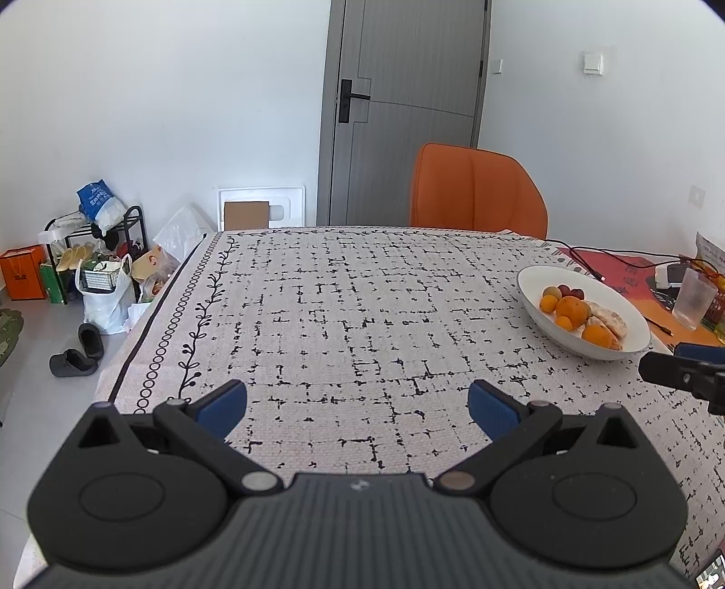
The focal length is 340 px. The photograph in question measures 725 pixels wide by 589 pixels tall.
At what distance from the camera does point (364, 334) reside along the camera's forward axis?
0.340 meters

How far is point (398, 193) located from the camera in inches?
70.68

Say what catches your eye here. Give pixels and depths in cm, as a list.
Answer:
- orange chair (478, 190): 91.4 cm

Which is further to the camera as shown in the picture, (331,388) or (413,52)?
(413,52)

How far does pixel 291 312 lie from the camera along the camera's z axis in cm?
35.3

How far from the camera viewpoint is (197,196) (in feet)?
5.244

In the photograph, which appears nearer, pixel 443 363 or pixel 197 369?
pixel 197 369

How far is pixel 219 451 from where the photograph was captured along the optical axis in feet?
0.219

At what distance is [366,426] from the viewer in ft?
0.796

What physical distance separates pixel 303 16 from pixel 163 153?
1.012 m

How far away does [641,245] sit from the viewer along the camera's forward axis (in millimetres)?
777

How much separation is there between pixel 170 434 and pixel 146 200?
194.2cm

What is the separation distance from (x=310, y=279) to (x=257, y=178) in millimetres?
1432

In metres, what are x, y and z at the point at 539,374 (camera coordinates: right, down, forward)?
(0.182, 0.073, 0.302)

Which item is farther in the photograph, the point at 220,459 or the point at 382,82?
the point at 382,82

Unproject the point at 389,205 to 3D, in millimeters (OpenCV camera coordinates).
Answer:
(167, -539, 1823)

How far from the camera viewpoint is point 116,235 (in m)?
1.465

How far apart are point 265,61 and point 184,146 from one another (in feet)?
1.965
